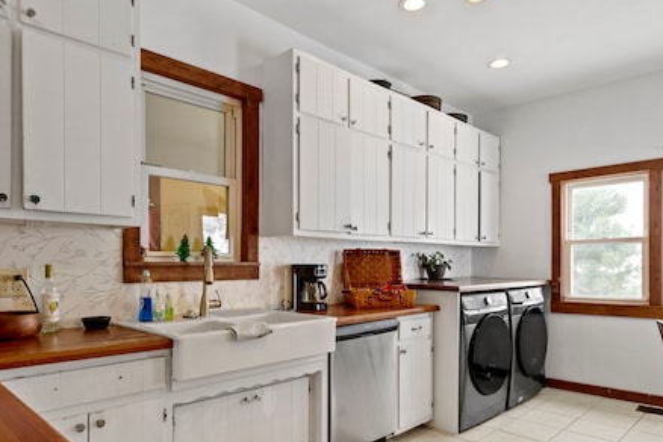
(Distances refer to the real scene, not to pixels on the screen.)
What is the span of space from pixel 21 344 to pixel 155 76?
1.59 m

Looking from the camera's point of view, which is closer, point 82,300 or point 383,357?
point 82,300

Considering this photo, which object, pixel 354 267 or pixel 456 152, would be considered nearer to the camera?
pixel 354 267

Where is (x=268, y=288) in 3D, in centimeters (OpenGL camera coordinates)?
(-42, -46, -311)

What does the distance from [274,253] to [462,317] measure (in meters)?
1.43

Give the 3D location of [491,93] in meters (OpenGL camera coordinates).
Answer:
(1.55, 1.22, -4.61)

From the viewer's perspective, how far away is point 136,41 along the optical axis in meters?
2.25

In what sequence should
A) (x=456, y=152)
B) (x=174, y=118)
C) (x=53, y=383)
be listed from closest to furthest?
(x=53, y=383) < (x=174, y=118) < (x=456, y=152)

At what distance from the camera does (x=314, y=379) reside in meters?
2.59

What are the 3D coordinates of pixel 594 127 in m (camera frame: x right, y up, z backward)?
(2.46, 0.86, -4.41)

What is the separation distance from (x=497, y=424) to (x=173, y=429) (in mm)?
2579

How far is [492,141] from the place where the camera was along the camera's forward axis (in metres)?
4.89

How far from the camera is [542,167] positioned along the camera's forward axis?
4711 millimetres

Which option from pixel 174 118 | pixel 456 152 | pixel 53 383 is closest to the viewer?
pixel 53 383

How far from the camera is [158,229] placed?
2.70 meters

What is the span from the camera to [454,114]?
4.49 metres

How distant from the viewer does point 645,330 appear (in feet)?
13.1

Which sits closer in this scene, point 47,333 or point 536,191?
point 47,333

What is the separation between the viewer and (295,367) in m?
2.47

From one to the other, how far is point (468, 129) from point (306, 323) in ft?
9.54

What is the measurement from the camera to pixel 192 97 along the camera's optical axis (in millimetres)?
2897

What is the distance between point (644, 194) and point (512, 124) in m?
1.43

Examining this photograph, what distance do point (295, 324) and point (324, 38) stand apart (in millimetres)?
2200
